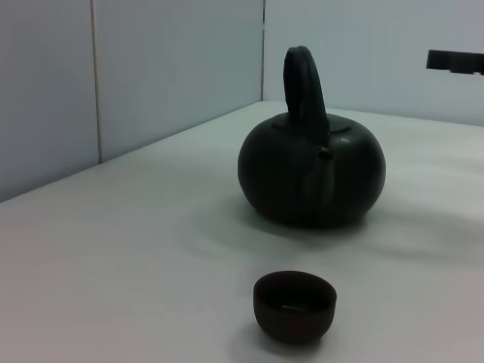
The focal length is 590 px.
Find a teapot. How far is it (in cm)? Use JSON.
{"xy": [311, 166], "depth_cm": 48.4}
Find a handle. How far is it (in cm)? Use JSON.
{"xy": [301, 79], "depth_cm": 49.5}
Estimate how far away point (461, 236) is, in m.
0.511
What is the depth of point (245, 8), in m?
0.942
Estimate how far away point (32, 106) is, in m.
0.615
